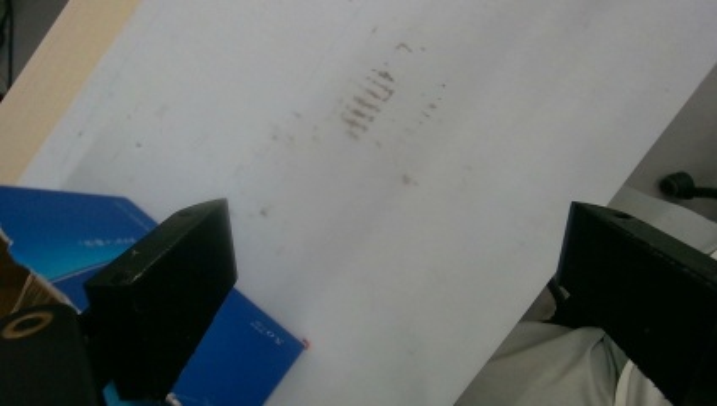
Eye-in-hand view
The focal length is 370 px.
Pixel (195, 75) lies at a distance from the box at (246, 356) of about 281 millimetres.
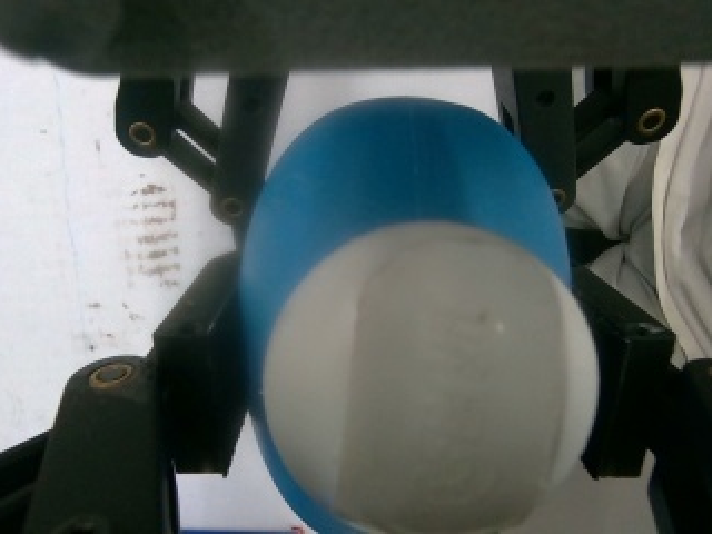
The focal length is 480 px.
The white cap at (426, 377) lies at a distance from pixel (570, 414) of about 20 millimetres.
